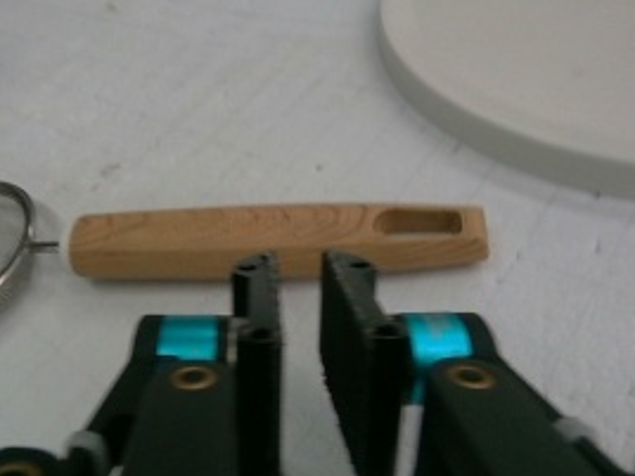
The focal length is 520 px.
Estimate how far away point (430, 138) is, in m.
0.171
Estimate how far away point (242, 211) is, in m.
0.149
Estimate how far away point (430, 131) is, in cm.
17.3
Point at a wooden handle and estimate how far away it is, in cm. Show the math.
Pixel: (159, 245)
Edge pixels: (69, 246), (484, 235)
Apparent size = sqrt((484 - 69)^2 + (246 - 235)^2) = 415 px
Actual size: about 11.6 cm
Depth = focal length * actual size / apparent size = 520 * 11.6 / 415 = 14.5 cm
